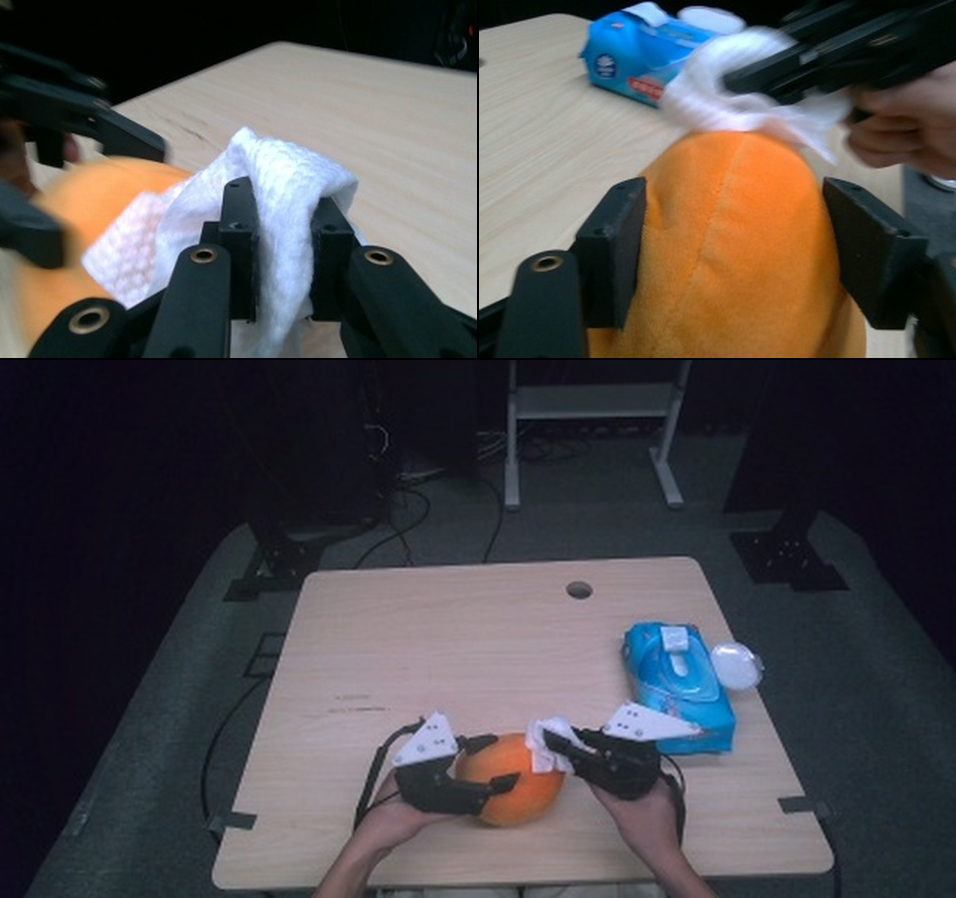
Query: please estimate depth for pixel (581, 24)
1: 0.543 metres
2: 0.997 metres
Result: 1: 0.543 metres
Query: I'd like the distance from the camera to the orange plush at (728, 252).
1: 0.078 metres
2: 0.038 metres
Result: 1: 0.078 metres
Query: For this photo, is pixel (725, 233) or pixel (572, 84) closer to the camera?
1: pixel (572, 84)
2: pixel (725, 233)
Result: 2: pixel (725, 233)
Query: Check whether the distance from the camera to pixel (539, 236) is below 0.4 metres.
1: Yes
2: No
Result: 1: Yes
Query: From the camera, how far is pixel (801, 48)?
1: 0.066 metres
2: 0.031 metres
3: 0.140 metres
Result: 3: 0.140 metres
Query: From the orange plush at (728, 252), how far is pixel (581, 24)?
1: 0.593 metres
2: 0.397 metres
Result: 1: 0.593 metres
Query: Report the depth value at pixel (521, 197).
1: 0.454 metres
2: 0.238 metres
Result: 2: 0.238 metres
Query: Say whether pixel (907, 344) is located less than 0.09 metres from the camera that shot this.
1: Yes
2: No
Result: 2: No
